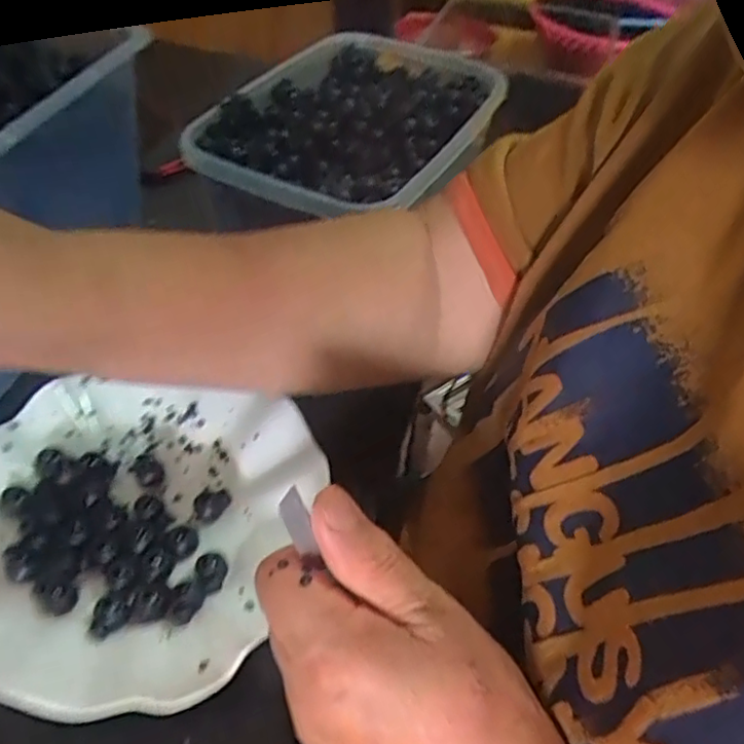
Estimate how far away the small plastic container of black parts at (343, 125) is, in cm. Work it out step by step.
Opposite edges: (180, 150), (507, 80)
True size ≈ 25.3 cm
Size in pixels = √((507 − 180)² + (150 − 80)²) = 334 px
Focal length ≈ 660 px
Depth = focal length × true size ÷ size in pixels = 660 × 25.3 ÷ 334 = 50.0 cm
